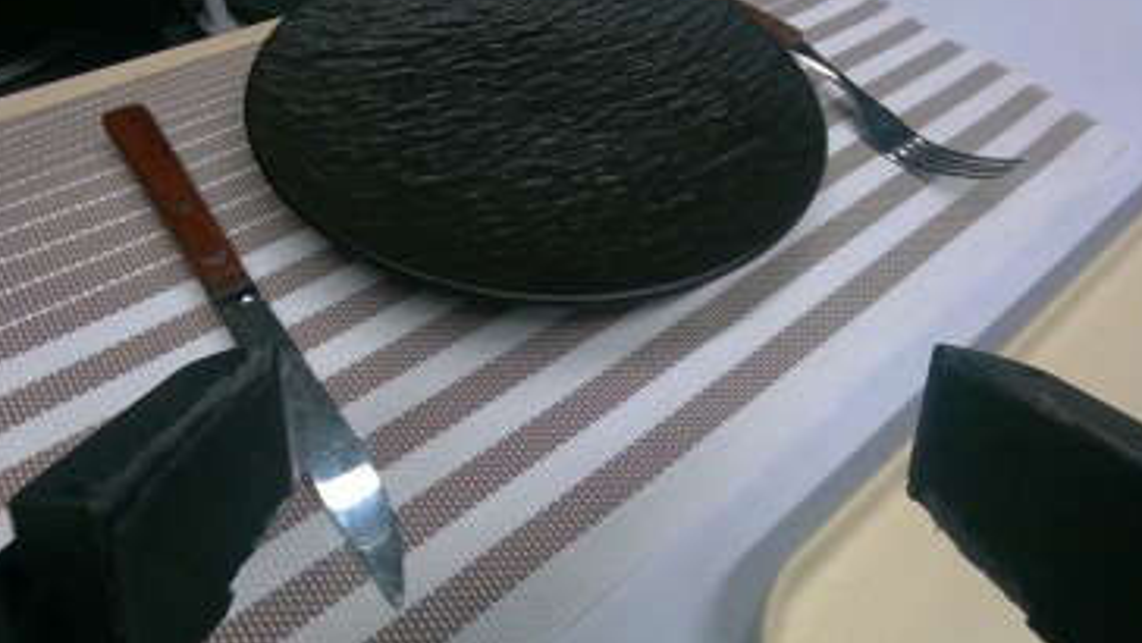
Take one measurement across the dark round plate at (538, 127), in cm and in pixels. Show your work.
Physical size ~ 20.1 cm
Edges: (249, 125), (823, 125)
Size in the image = 823 - 249 = 574 px
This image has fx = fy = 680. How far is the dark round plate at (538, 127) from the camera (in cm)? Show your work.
Distance from the camera = focal length * physical size / size in the image = 680 * 20.1 / 574 = 23.8 cm
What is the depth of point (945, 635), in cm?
16.7
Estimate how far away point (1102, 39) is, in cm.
35.3
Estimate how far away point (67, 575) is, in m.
0.056
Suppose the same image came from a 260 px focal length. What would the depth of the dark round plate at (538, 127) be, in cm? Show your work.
Distance from the camera = focal length * physical size / size in the image = 260 * 20.1 / 574 = 9.1 cm
